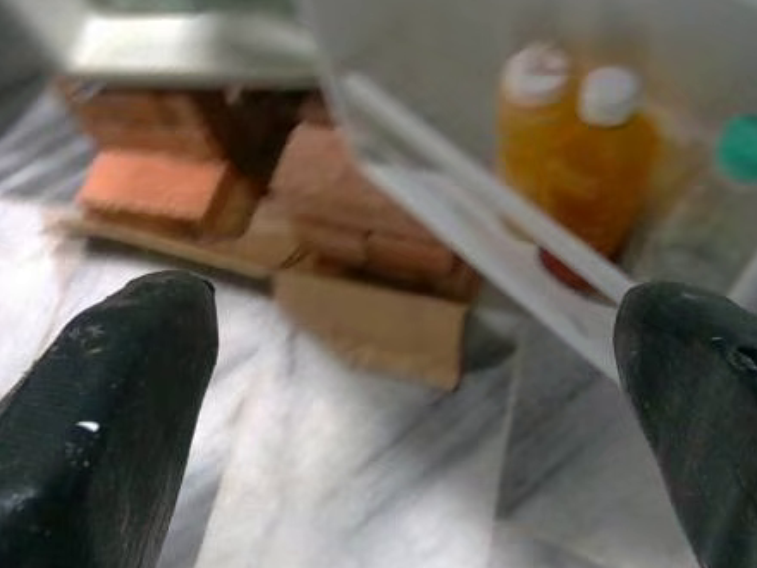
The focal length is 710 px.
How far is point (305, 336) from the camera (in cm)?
87.6
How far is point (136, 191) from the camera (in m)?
0.922
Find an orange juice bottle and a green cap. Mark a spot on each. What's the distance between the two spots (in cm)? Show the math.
Orange juice bottle: at (534, 109), depth: about 41.5 cm
Green cap: at (756, 143), depth: about 32.1 cm
Difference in the image plane: about 8.9 cm
Depth difference = 41.5 - 32.1 = 9.4 cm
Distance = sqrt(difference in the image plane^2 + depth difference^2) = sqrt(8.9^2 + 9.4^2) = 12.9 cm
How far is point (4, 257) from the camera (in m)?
1.004
